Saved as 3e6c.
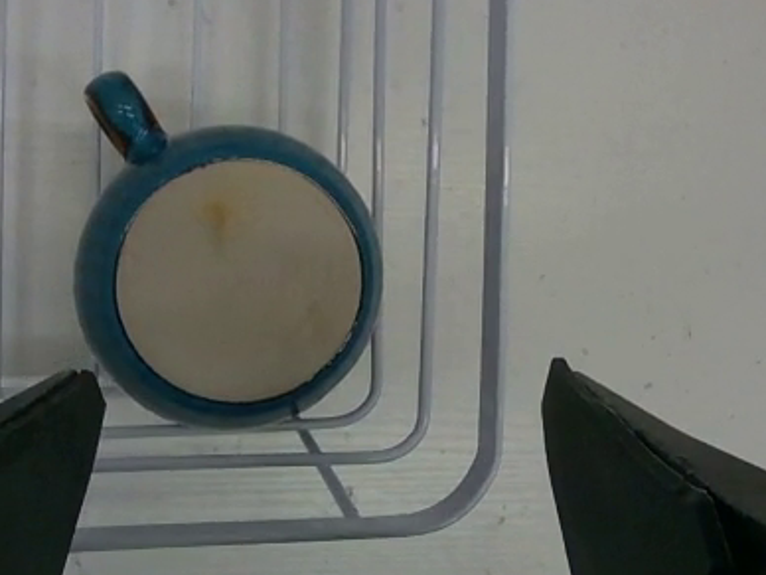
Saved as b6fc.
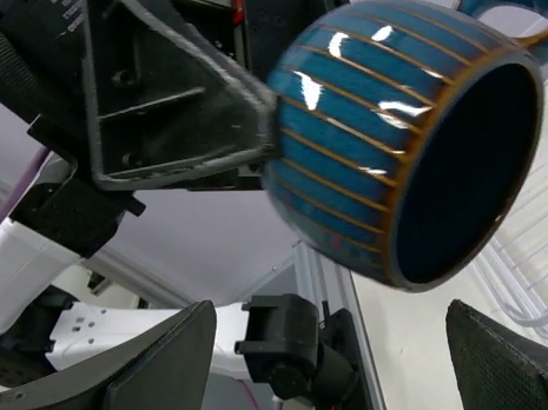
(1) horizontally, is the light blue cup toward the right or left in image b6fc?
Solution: Right
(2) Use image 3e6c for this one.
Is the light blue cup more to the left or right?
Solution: Left
